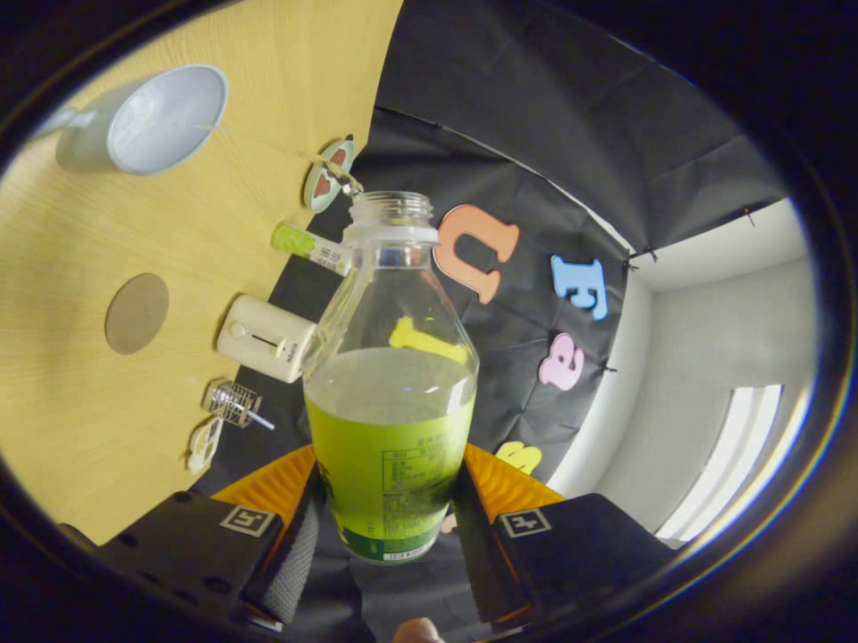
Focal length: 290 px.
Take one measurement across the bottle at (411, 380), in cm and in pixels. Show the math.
Physical size ≈ 6.1 cm
Edges: (304, 362), (474, 391)
Size in pixels = sqrt((474 - 304)^2 + (391 - 362)^2) = 172 px
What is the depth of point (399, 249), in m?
0.10
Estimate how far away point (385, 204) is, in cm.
9.2
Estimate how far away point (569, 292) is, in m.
0.96
